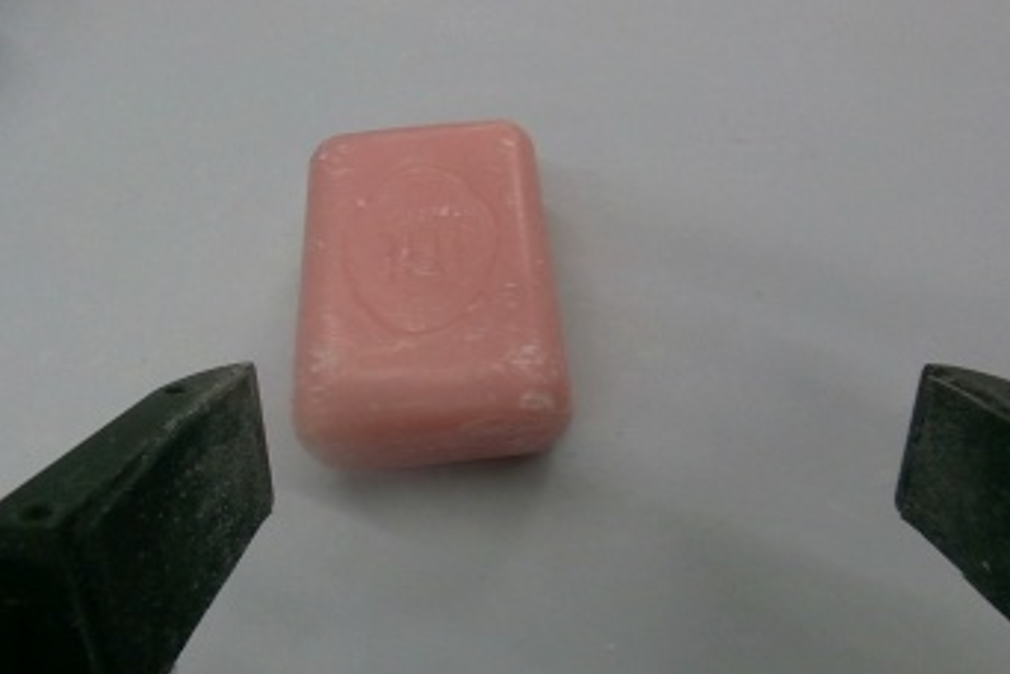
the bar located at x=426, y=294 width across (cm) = 5
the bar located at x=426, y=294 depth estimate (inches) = 5
